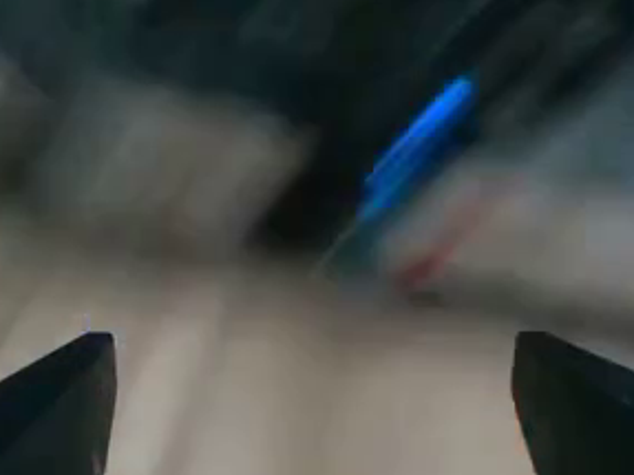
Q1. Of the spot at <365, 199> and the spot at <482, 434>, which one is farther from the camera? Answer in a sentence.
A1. It would be the spot at <365, 199>.

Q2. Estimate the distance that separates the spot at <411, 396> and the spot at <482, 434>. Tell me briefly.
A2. About 4.6 centimeters.

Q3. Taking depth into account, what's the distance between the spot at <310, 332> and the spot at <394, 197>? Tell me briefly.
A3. Estimated: 11.1 centimeters.

